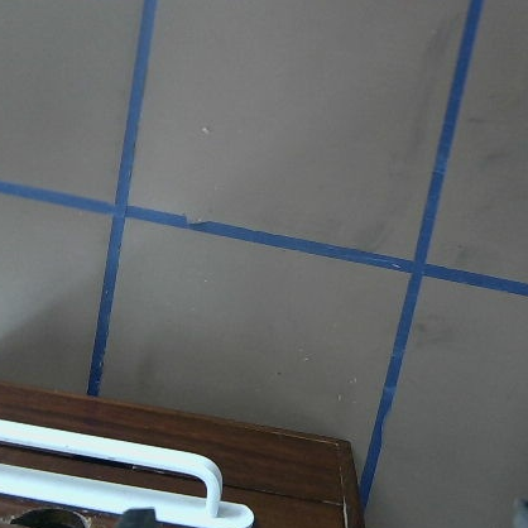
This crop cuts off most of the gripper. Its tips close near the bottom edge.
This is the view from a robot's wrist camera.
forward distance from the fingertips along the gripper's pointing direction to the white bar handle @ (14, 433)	17 centimetres
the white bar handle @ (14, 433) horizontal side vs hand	Left
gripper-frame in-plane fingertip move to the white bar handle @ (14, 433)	17 centimetres to the left and 3 centimetres down
